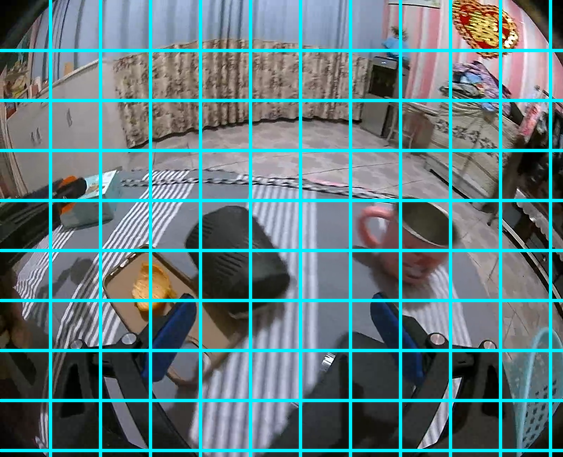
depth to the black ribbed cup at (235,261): 142 mm
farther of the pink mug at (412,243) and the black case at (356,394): the pink mug
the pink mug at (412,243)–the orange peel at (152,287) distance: 232 mm
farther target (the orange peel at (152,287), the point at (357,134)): the point at (357,134)
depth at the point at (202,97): 1698 mm
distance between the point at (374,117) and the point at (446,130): 1061 mm
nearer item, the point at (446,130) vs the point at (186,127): the point at (446,130)
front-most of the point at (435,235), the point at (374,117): the point at (435,235)
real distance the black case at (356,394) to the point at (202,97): 2267 mm
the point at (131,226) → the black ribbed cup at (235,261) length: 196 mm
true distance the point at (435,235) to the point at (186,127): 2258 mm
